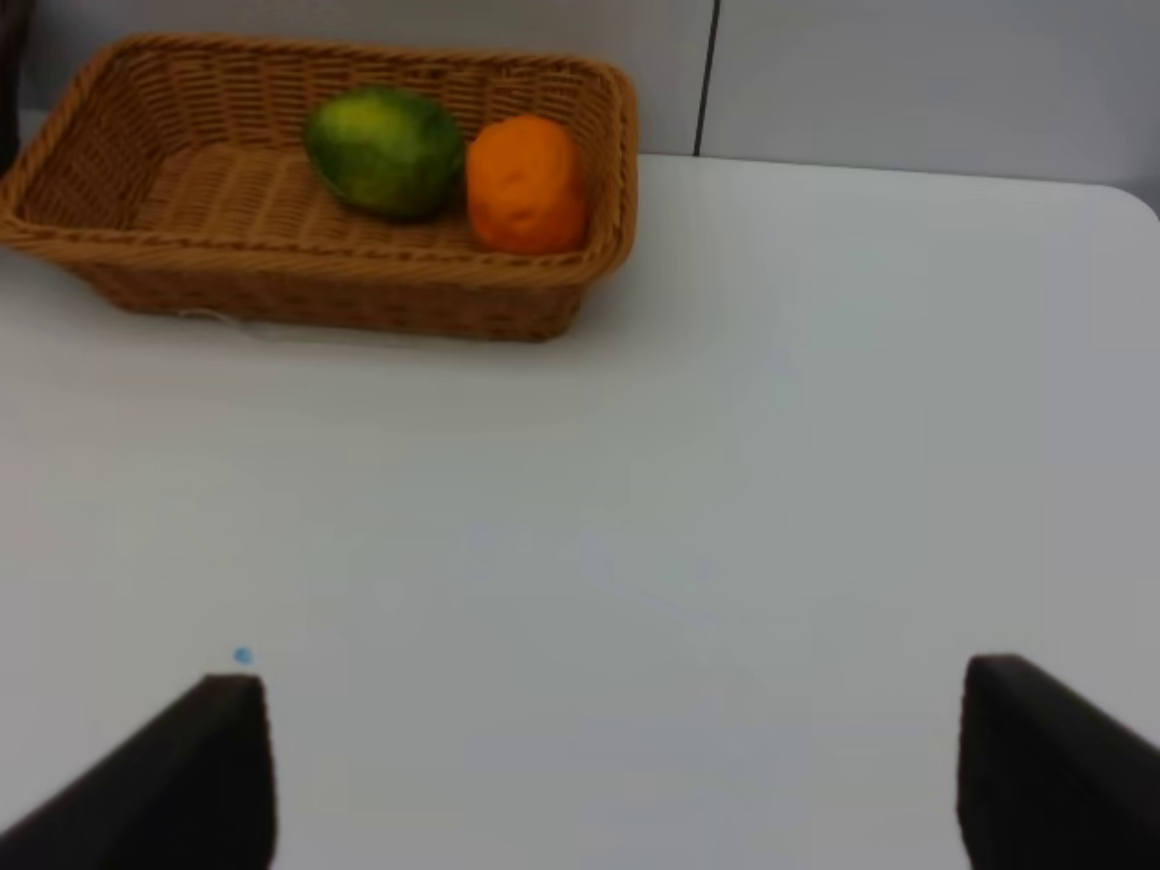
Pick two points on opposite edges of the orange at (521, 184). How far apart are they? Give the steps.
Real size: about 5.9 cm
Edges: (466, 184), (586, 184)
Apparent size = 586 - 466 = 120 px
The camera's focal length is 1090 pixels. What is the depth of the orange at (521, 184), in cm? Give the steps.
Depth = focal length * real size / apparent size = 1090 * 5.9 / 120 = 53.6 cm
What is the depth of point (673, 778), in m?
0.398
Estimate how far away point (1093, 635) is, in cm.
44.5
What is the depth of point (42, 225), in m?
0.512
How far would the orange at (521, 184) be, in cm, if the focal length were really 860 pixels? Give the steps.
Depth = focal length * real size / apparent size = 860 * 5.9 / 120 = 42.3 cm
